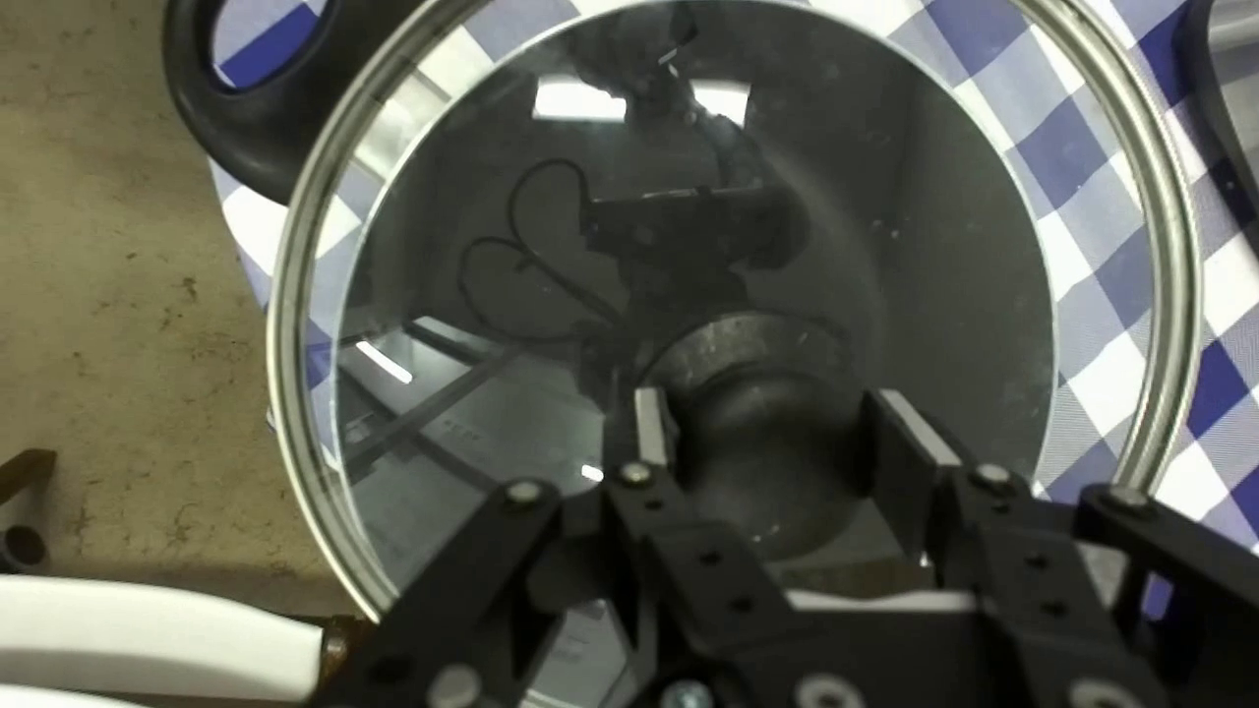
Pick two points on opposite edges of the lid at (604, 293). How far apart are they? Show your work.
Actual span ≈ 24.0 cm
Edges: (271, 317), (1194, 252)
Span in the image = √((1194 − 271)² + (317 − 252)²) = 925 px
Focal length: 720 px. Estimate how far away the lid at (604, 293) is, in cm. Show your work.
Distance from the camera = focal length × actual span ÷ span in the image = 720 × 24.0 ÷ 925 = 18.7 cm
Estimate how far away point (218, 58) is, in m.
0.290
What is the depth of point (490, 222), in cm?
18.3
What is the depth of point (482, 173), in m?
0.179
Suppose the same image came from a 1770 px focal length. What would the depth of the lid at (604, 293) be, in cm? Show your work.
Distance from the camera = focal length × actual span ÷ span in the image = 1770 × 24.0 ÷ 925 = 45.9 cm
